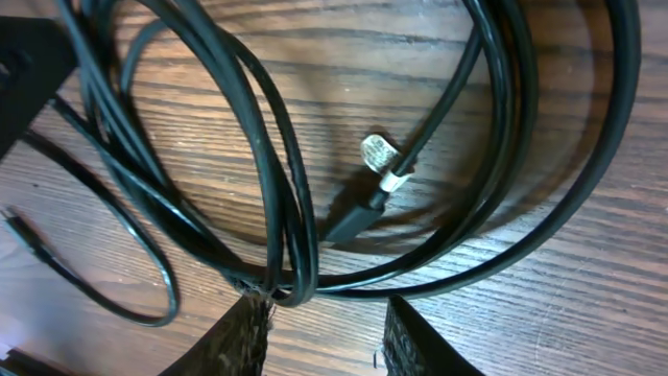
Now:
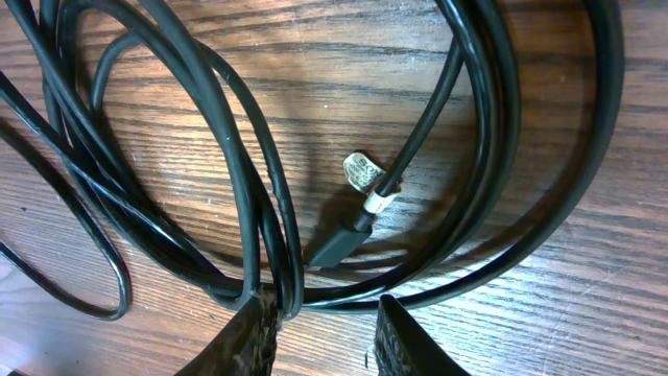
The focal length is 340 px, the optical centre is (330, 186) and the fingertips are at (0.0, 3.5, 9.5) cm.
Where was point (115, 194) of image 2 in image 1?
[141, 179]
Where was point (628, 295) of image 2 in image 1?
[618, 271]
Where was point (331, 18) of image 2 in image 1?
[357, 7]
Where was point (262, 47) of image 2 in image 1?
[288, 32]
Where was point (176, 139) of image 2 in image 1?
[197, 119]
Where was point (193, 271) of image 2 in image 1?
[206, 251]
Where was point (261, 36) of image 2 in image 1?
[288, 21]
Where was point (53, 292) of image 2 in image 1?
[59, 270]
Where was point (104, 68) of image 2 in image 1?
[135, 52]
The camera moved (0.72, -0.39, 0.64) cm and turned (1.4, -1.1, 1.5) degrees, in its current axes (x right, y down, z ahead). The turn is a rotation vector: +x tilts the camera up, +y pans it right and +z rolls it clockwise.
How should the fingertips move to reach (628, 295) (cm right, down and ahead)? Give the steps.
Match in image 1: (618, 271)
Lens distortion: small
Corrected for the turn = (618, 271) rotated by (-1.4, 1.1, -1.5) degrees = (634, 274)
Shift in y = 274 - 295 = -21 px
Pixels from centre = 274 - 186 = 88 px
Depth = (focal length × move down - pixels from centre × move ahead) / shift = (340 × (-0.39) - 88 × 0.64) / (-21) = (-132.6 - 56.32) / (-21) = -188.92 / (-21) = 9.0 cm
Right of the camera = (x - centre x) × depth / focal length = (628 - 330) × 9.0 / 340 = 7.9 cm
Down from the camera = (y - centre y) × depth / focal length = (295 - 186) × 9.0 / 340 = 2.9 cm
Offset = (right, down, depth) - fingertips = (7.9, 2.9, 9.0) - (0.0, 3.5, 9.5) = (7.9, -0.6, -0.5) cm
Between the fingers? no
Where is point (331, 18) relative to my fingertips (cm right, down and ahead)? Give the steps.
Match in image 1: (357, 7)
Lens distortion: small
Corrected for the turn = (357, 7) rotated by (-1.4, 1.1, -1.5) degrees = (359, 16)
Shift in x = 359 - 331 = 28 px
Pixels from centre = 359 - 330 = 29 px
Depth = (focal length × move right - pixels from centre × move ahead) / shift = (340 × 0.72 - 29 × 0.64) / 28 = (244.8 - 18.56) / 28 = 226.24 / 28 = 8.1 cm
Right of the camera = (x - centre x) × depth / focal length = (331 - 330) × 8.1 / 340 = 0.0 cm
Down from the camera = (y - centre y) × depth / focal length = (18 - 186) × 8.1 / 340 = -4.0 cm
Offset = (right, down, depth) - fingertips = (0.0, -4.0, 8.1) - (0.0, 3.5, 9.5) = (0.0, -7.5, -1.4) cm
Between the fingers? no
